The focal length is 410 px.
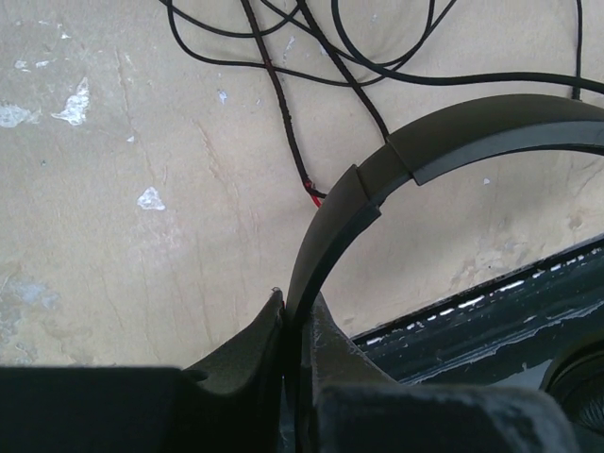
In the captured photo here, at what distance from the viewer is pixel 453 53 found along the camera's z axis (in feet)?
0.898

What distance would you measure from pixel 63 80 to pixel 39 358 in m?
0.208

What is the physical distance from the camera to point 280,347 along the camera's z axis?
0.100m

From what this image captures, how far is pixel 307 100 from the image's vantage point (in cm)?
27.1

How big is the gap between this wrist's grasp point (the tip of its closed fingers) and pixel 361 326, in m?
0.224

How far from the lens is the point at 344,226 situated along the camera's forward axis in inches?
3.73

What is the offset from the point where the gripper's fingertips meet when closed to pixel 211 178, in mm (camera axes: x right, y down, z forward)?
(-62, -59, 134)

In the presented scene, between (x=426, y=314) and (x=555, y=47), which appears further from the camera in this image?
(x=426, y=314)

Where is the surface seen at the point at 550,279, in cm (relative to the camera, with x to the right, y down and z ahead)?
(23.5, 5.0, 36.8)

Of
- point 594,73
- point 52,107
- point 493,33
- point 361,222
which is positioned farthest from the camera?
point 594,73

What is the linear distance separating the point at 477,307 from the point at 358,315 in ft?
0.374

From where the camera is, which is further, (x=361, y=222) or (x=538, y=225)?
(x=538, y=225)

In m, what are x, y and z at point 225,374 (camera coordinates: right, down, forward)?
(-0.014, 0.028, 0.077)

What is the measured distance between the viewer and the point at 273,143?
0.279 meters

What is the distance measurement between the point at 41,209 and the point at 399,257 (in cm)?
26.1

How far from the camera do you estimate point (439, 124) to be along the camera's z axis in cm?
9.6

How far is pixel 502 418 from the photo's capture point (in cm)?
3.2

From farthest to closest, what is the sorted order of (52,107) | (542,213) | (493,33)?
(542,213)
(493,33)
(52,107)

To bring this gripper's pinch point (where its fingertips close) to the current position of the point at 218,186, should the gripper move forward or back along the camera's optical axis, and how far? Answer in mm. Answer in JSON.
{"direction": "forward", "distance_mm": 136}

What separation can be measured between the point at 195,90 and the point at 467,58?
0.186 meters

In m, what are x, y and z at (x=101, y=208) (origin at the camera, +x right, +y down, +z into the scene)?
(-0.134, -0.012, 0.278)

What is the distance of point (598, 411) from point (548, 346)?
28.3cm

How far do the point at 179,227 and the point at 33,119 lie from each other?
0.107 metres

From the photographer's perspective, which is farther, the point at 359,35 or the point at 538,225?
the point at 538,225

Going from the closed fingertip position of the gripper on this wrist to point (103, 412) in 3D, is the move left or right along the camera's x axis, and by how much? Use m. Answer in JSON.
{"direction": "left", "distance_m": 0.016}

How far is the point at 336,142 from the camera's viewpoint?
28.6 centimetres

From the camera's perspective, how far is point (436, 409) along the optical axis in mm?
32
